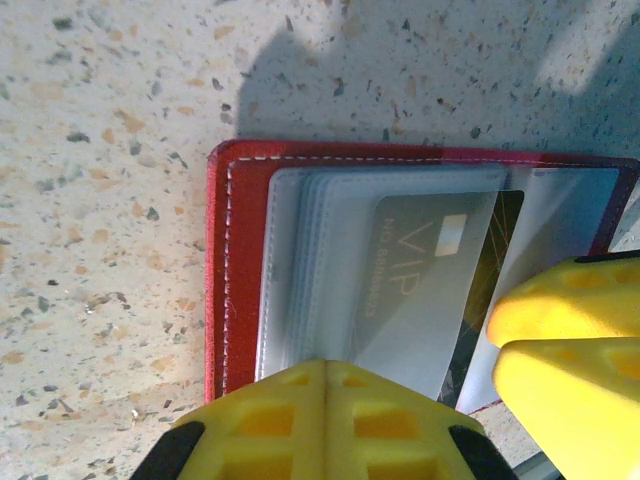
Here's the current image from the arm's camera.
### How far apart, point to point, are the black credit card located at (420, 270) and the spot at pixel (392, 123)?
3.6 centimetres

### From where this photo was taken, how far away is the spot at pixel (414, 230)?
8.9 centimetres

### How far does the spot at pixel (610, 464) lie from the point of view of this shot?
8.1 centimetres

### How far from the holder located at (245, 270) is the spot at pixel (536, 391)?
7.7 centimetres

